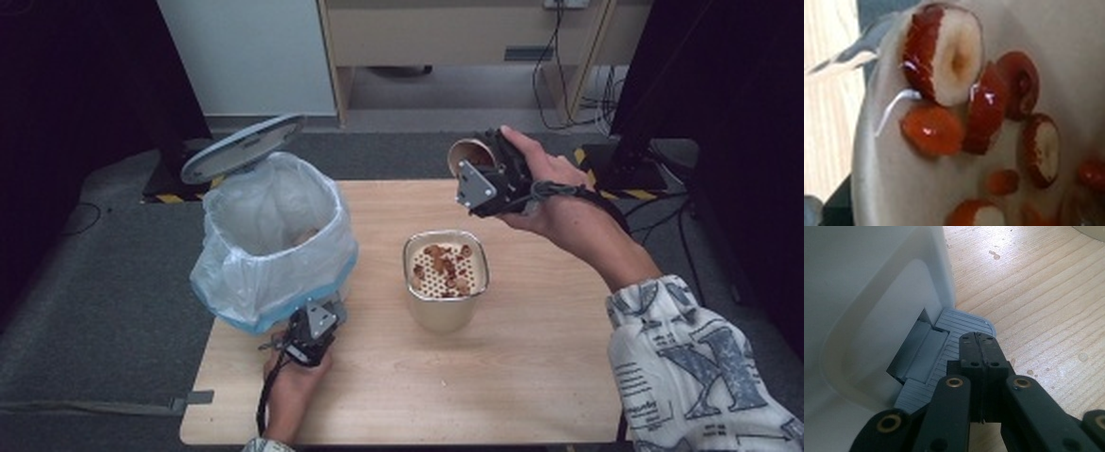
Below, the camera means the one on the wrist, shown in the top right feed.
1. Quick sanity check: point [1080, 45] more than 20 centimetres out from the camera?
no
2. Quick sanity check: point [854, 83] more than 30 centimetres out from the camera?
yes
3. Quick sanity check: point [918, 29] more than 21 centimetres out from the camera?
no
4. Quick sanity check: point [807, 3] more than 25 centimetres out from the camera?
yes
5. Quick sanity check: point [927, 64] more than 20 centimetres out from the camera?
no
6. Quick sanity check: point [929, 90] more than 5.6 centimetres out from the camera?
yes
